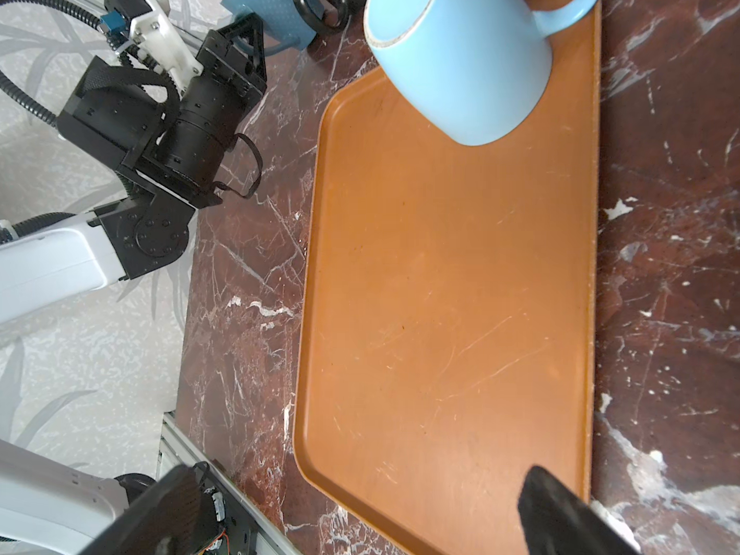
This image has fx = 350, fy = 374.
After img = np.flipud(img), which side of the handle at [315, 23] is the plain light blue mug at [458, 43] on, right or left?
Right
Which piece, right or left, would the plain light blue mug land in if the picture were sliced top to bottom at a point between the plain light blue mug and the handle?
Right
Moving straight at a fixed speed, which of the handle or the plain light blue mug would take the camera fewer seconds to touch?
The plain light blue mug
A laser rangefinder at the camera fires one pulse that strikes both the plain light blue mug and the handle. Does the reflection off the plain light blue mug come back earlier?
Yes
